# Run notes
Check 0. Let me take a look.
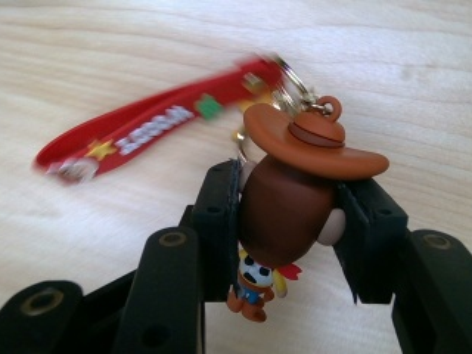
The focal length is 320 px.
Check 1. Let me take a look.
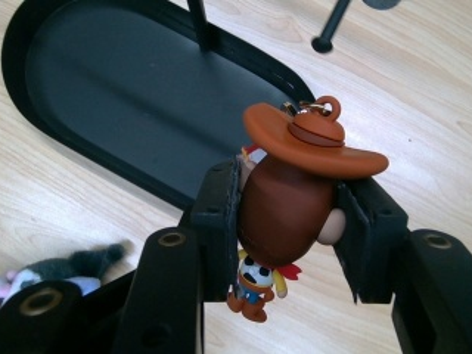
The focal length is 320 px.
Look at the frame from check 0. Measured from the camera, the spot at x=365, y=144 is 142 mm away.
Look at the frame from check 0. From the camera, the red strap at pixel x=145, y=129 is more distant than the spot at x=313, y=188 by 48 mm.
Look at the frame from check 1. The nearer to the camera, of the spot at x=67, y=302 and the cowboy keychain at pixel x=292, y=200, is the spot at x=67, y=302.
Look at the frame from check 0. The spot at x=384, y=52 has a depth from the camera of 140 mm.
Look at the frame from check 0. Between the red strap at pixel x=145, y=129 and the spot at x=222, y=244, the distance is 74 mm.
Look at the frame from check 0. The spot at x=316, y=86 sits 143 mm from the camera.
